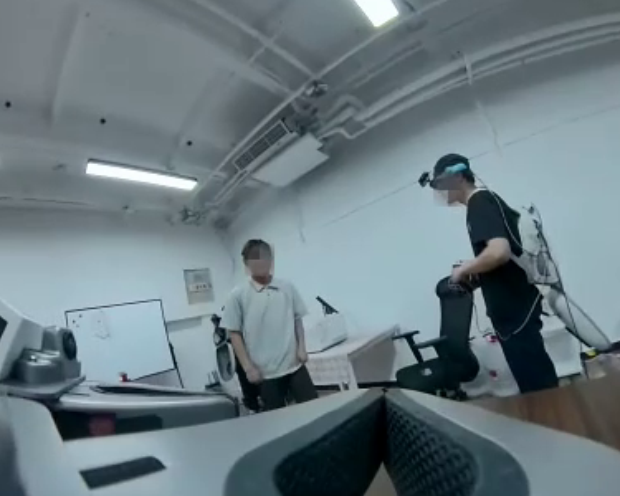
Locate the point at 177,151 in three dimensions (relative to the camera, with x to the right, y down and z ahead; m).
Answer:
(-1.769, -1.252, 3.240)

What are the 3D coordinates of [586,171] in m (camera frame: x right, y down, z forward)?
(2.180, -0.731, 1.225)

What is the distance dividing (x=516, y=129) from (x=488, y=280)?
5.863ft

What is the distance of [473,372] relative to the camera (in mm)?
1264

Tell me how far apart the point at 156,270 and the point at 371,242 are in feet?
11.06

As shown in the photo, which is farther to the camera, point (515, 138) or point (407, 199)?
point (407, 199)

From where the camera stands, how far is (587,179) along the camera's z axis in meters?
1.22

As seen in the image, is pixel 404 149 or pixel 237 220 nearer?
pixel 404 149

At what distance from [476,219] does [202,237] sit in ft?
14.99

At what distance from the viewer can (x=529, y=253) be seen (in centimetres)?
79.2

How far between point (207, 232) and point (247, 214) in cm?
87.7

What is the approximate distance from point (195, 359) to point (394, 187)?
376.3 centimetres

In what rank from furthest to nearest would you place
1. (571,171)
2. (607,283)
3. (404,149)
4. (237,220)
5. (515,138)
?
(237,220) > (404,149) > (515,138) > (571,171) > (607,283)

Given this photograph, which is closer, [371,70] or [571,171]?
[571,171]

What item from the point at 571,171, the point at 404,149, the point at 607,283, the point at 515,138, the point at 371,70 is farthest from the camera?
the point at 404,149

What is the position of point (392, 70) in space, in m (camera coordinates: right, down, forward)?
(0.760, -1.933, 2.317)

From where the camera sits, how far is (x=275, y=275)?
383.0 centimetres

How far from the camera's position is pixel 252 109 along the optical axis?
284.3cm

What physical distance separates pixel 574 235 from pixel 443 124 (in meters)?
1.65

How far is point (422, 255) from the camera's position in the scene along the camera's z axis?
88.66 inches

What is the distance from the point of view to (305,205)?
3461mm

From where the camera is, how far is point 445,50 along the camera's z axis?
1.98 meters

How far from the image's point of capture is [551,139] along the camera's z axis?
4.738 ft
